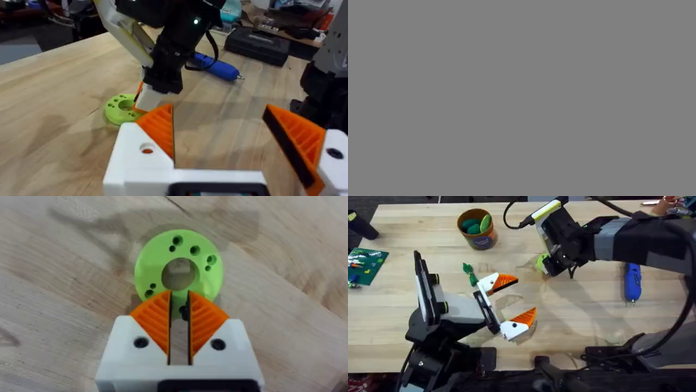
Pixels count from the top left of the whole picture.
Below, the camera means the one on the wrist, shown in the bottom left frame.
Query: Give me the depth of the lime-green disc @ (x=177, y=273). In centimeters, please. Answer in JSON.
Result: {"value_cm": 21.7}
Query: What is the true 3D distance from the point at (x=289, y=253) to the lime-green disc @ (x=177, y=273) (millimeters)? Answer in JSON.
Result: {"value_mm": 136}
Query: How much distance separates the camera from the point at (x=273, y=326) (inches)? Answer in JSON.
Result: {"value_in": 10.1}
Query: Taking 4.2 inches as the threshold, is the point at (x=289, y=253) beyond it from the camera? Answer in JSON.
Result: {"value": true}
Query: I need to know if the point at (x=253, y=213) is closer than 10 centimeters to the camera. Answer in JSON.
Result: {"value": false}
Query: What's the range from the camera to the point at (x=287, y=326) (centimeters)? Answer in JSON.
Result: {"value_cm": 26.0}
